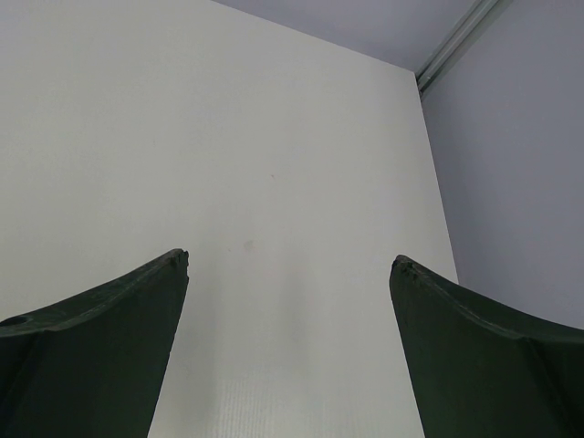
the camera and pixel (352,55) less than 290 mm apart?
no
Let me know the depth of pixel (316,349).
333 mm
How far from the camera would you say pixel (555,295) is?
367 mm
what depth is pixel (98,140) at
349 mm
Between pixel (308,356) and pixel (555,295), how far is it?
265 mm
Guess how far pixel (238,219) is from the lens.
366 mm
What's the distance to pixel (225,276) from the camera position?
334 mm
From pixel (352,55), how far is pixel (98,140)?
408 mm
